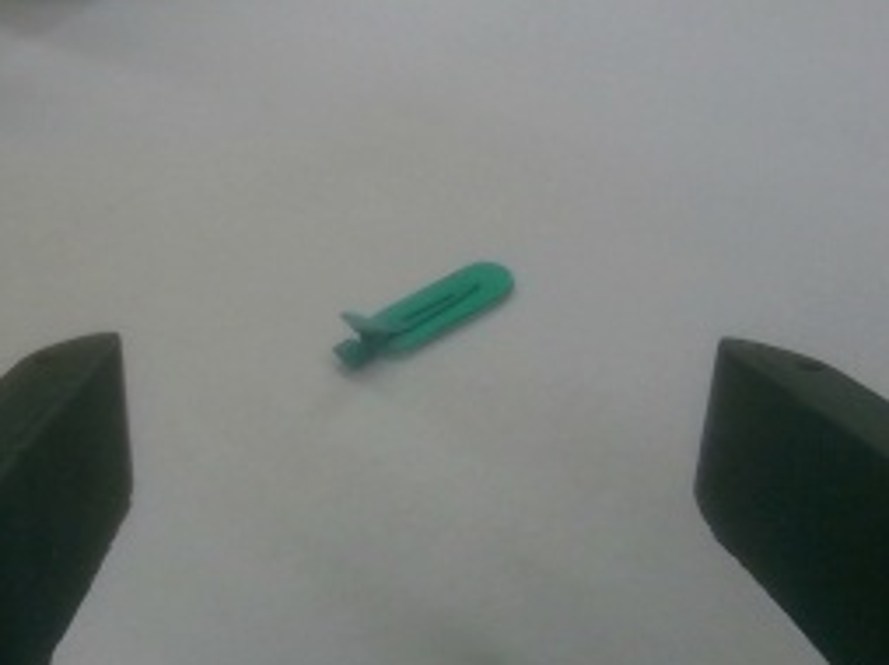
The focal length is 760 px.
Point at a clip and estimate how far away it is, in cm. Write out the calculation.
Location: (428, 313)
Edge pixels: (337, 347), (513, 279)
Apparent size = √((513 - 337)² + (347 - 279)²) = 189 px
Real size ≈ 5.3 cm
Depth = focal length × real size / apparent size = 760 × 5.3 / 189 = 21.3 cm
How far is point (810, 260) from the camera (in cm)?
21.1
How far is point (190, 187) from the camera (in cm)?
26.4
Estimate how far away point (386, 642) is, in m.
0.151
